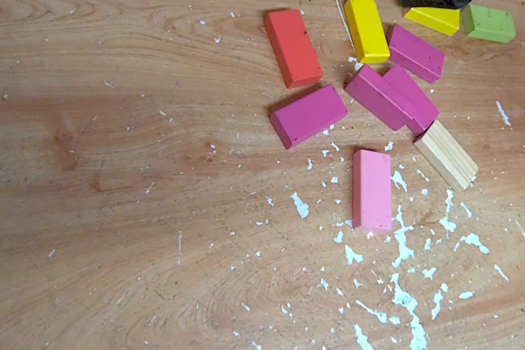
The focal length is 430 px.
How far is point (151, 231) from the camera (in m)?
0.283
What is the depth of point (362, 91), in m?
0.367
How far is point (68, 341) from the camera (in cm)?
24.8
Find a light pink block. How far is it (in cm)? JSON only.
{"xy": [371, 164], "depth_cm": 35.1}
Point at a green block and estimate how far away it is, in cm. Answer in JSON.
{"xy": [486, 23], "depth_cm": 45.7}
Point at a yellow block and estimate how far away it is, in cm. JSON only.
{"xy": [367, 34], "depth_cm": 38.9}
